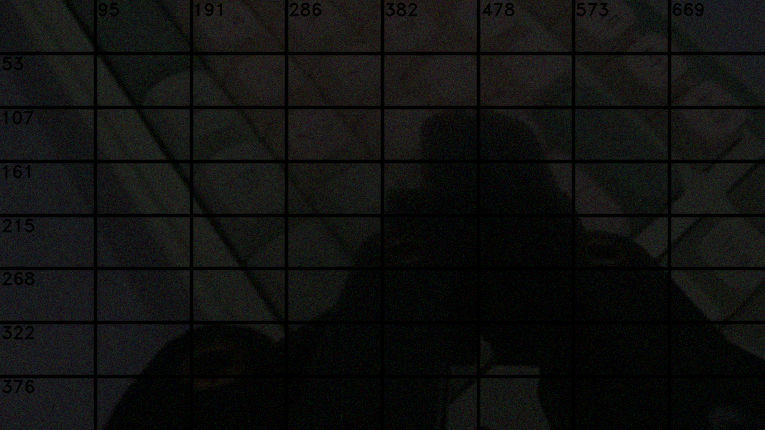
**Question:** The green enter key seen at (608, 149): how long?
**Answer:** 0.036 metres

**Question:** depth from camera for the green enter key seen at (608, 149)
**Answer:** 0.139 metres

